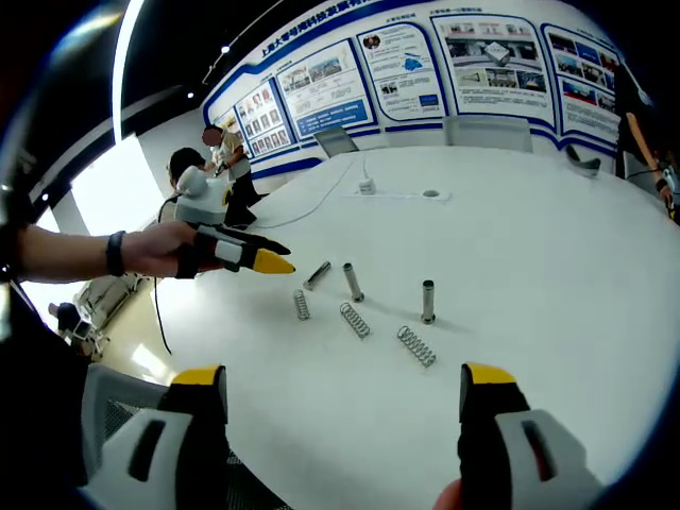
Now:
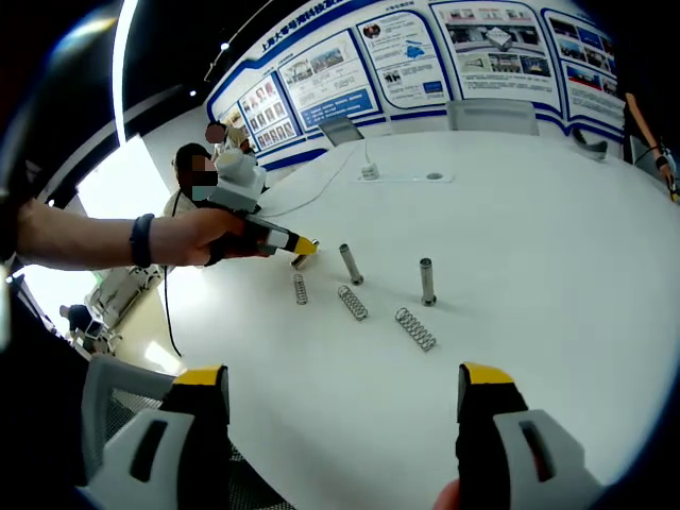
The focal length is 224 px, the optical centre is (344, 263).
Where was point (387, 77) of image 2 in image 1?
[384, 88]
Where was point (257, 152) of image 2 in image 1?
[251, 158]
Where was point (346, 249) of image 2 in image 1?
[350, 268]
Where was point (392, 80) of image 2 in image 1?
[389, 91]
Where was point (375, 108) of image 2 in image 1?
[370, 120]
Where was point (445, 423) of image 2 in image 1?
[446, 433]
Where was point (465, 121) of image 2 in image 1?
[461, 137]
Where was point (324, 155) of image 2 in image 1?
[320, 166]
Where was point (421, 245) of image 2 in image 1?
[419, 264]
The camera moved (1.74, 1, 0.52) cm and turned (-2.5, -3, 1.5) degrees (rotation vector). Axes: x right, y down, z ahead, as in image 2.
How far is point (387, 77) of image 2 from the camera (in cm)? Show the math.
Match in image 1: (384, 88)
Lens distortion: too large to triangulate
Estimated depth ≈ 155.2 cm
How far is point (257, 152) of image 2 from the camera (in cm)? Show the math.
Match in image 1: (251, 158)
Lens distortion: too large to triangulate
Estimated depth ≈ 330.9 cm
